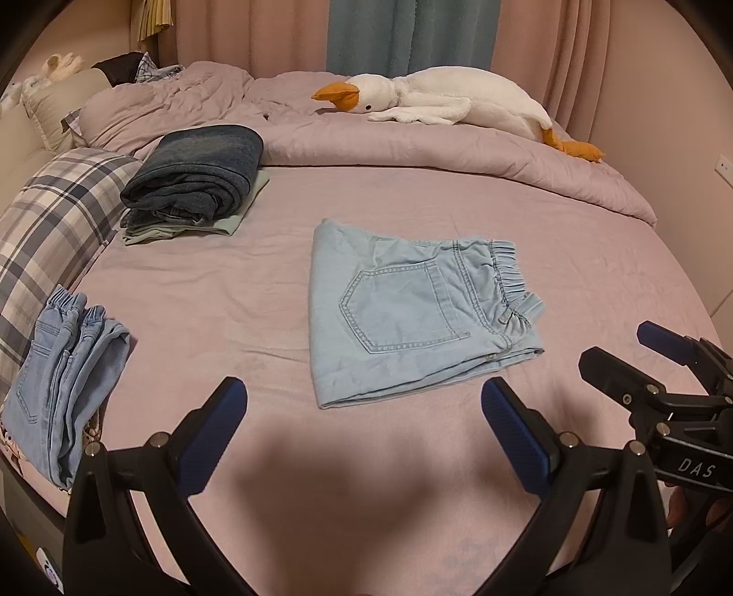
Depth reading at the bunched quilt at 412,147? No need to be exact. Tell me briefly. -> About 498 mm from the camera.
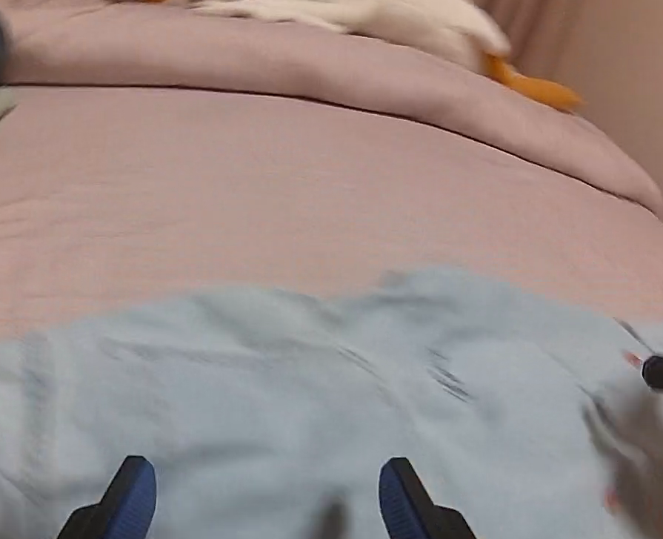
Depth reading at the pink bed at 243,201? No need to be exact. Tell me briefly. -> About 310 mm from the camera.
